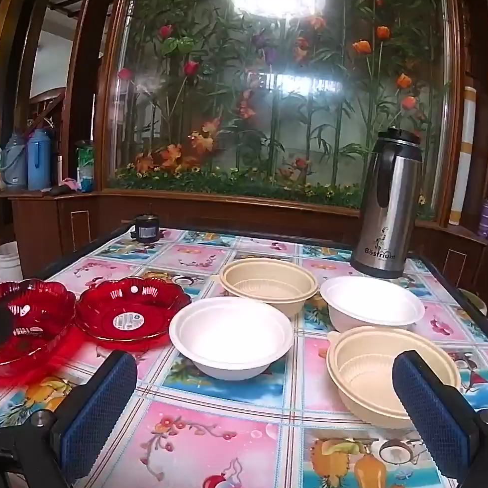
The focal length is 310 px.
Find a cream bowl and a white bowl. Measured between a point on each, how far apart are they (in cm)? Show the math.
Cream bowl: pixel (361, 355), depth ≈ 33.6 cm
White bowl: pixel (232, 337), depth ≈ 35.1 cm
Gap across the image ≈ 15.4 cm
Depth gap = 35.1 − 33.6 = 1.5 cm
Straight-line distance = √(gap across the image² + depth gap²) = √(15.4² + 1.5²) = 15.5 cm
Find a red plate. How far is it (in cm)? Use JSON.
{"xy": [44, 308], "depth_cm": 34.2}
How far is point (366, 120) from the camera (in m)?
1.321
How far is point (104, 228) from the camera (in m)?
1.505
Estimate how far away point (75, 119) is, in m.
1.340
